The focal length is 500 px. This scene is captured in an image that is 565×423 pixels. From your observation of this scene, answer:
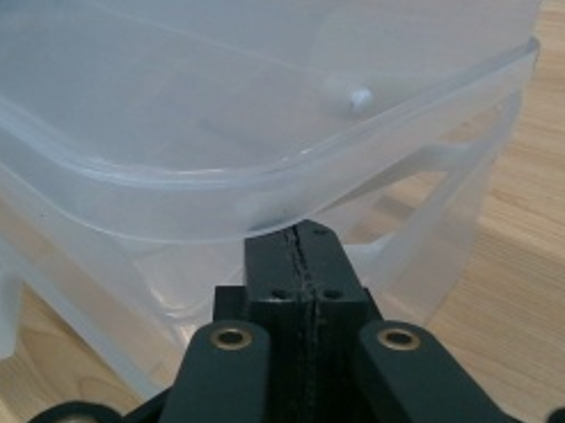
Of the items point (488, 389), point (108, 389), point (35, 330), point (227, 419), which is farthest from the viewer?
point (35, 330)

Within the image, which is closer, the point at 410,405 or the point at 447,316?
the point at 410,405

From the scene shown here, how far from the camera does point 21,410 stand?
0.24m

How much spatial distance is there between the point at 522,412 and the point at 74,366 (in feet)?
0.71

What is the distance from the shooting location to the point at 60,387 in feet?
0.81

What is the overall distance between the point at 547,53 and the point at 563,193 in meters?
0.15

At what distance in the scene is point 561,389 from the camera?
21.9 centimetres

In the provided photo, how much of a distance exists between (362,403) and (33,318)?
26.5 centimetres

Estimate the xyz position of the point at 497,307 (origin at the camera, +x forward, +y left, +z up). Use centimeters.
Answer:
(25.0, -10.4, -4.7)

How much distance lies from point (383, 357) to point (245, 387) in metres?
0.02

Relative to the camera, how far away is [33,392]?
0.25 m

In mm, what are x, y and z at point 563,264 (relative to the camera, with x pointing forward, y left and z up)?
(262, -142, -27)

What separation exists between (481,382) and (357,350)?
0.18 metres

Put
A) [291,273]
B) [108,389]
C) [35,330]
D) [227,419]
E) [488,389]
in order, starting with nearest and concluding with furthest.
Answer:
[227,419] → [291,273] → [488,389] → [108,389] → [35,330]

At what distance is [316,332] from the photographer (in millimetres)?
81

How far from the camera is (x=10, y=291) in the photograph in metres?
0.22

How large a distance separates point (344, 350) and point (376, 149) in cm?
6.7

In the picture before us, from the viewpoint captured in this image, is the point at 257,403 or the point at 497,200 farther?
the point at 497,200

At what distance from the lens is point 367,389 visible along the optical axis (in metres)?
0.07

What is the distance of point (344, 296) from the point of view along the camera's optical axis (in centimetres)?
8.3

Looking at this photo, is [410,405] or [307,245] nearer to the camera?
[410,405]

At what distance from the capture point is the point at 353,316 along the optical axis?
8.2cm

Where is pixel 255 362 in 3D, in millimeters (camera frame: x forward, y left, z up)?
(67, 4, -21)
